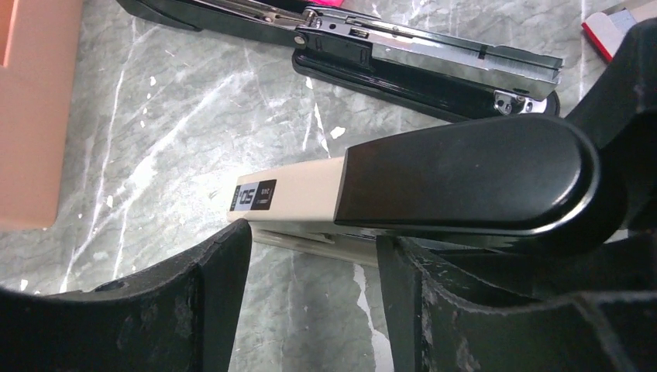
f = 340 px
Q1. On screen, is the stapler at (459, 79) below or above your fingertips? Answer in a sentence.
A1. The stapler at (459, 79) appears above the fingertips in the photo.

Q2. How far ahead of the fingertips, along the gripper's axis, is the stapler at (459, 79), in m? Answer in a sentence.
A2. Projected onto the approach axis, the distance from the fingertips to the stapler at (459, 79) comes to 0.079 m.

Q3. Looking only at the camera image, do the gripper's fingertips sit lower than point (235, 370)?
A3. Nope.

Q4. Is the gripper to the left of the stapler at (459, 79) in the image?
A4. yep

